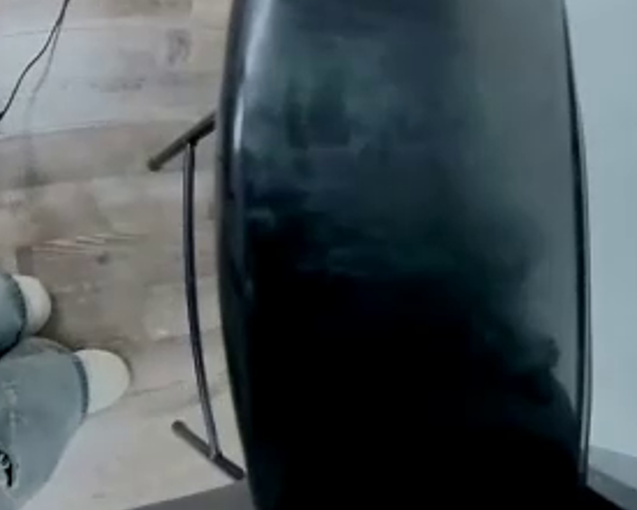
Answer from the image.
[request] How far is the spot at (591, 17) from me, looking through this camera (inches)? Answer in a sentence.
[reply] In this image, the depth of the spot at (591, 17) is roughly 8.6in.
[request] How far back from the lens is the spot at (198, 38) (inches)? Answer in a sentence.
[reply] In this image, the depth of the spot at (198, 38) is roughly 27.0in.
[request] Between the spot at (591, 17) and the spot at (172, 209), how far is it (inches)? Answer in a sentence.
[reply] The distance of the spot at (172, 209) from the spot at (591, 17) is about 27.2in.
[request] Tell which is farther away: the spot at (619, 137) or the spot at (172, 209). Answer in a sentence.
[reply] Of the pair the spot at (619, 137) and the spot at (172, 209), the one farther out is the spot at (172, 209).
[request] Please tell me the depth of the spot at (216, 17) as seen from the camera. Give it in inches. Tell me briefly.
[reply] The spot at (216, 17) lies at roughly 27.3in from the camera.
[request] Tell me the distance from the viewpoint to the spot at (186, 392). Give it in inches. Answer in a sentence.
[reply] Along the camera's viewing axis, the spot at (186, 392) is 26.4in out.
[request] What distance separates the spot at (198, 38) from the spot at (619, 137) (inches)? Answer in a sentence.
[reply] The distance separating the spot at (198, 38) and the spot at (619, 137) is roughly 30.0in.
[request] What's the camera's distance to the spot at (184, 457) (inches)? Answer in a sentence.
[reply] The camera sees the spot at (184, 457) at a depth of 26.0in.
